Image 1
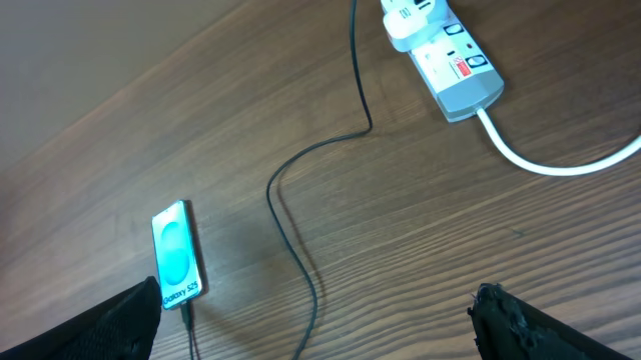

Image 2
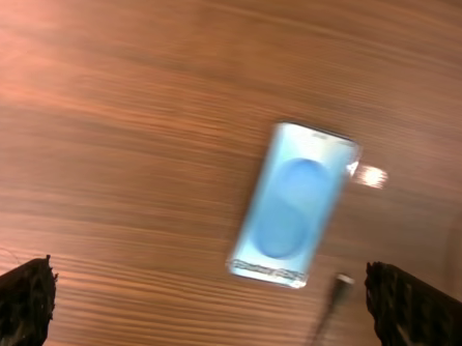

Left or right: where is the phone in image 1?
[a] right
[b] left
[b] left
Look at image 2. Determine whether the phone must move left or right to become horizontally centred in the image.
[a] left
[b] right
[a] left
